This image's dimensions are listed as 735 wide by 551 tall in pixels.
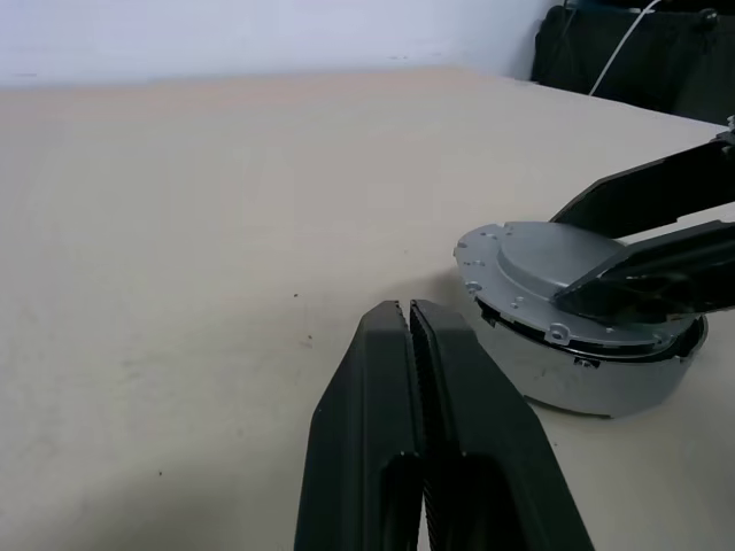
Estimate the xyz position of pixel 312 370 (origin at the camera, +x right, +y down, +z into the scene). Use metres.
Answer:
(-0.020, 0.035, 0.179)

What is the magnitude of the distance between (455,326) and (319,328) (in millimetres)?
127

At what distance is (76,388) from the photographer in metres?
0.166

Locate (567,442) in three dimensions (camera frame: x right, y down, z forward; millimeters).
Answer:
(70, 55, 153)

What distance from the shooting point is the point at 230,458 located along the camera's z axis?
0.144 m

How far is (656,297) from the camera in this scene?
14.0cm

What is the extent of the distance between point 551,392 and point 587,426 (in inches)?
0.72

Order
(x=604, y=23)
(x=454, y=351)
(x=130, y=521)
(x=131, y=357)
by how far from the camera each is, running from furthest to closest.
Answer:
1. (x=604, y=23)
2. (x=131, y=357)
3. (x=130, y=521)
4. (x=454, y=351)

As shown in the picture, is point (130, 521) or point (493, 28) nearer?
point (130, 521)

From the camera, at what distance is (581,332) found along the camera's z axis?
0.149m

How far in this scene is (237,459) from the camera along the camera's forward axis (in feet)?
0.471

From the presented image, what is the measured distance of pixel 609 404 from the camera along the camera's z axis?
6.17 inches

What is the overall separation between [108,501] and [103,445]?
2.1 cm

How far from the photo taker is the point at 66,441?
14.7cm

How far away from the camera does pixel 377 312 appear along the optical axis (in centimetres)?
9.1

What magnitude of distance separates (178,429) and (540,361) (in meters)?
0.125

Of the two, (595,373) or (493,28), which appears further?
(493,28)

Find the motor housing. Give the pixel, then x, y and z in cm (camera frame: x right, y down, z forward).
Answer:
(597,374), at (7.9, 3.1, 15.1)
